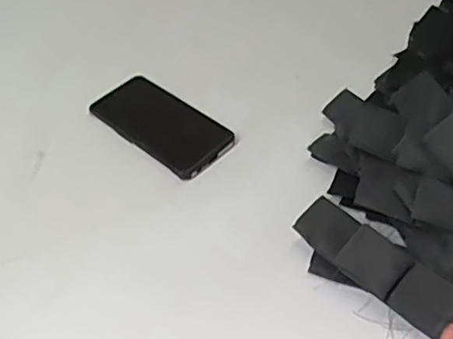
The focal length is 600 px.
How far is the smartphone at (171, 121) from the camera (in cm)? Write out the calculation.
Edges: (114, 89), (215, 160)
Real size parallel to the image plane ≈ 13.8 cm
Apparent size = sqrt((215 - 114)^2 + (160 - 89)^2) = 123 px
Distance = focal length * real size / apparent size = 600 * 13.8 / 123 = 67.3 cm
